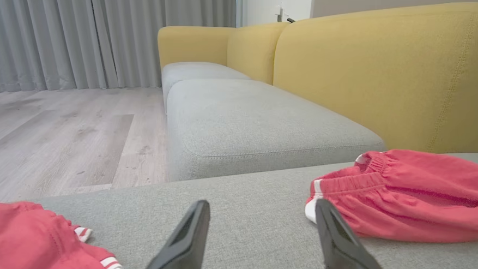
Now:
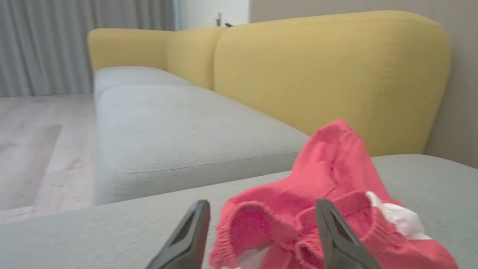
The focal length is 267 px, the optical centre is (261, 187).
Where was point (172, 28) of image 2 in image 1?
[233, 24]
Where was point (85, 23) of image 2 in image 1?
[155, 22]
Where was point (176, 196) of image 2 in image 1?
[253, 175]
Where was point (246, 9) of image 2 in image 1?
[308, 3]
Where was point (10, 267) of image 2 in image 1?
[129, 219]
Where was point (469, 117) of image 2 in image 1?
out of view
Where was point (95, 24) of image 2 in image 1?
[163, 22]
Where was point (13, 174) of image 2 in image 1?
[94, 156]
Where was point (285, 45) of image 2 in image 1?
[351, 39]
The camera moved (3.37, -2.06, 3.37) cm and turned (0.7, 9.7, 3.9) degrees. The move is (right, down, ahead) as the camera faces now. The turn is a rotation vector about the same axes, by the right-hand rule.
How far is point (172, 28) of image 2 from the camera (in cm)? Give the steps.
In image 1: (233, 24)
Lens distortion: small
Corrected for the turn = (233, 24) rotated by (-0.7, -9.7, -3.9) degrees = (175, 27)
Shift in x = 175 - 172 = 3 px, too small to triangulate
Estimated depth ≈ 308.2 cm
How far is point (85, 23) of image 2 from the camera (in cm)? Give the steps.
In image 1: (155, 22)
Lens distortion: too large to triangulate
Estimated depth ≈ 268.7 cm
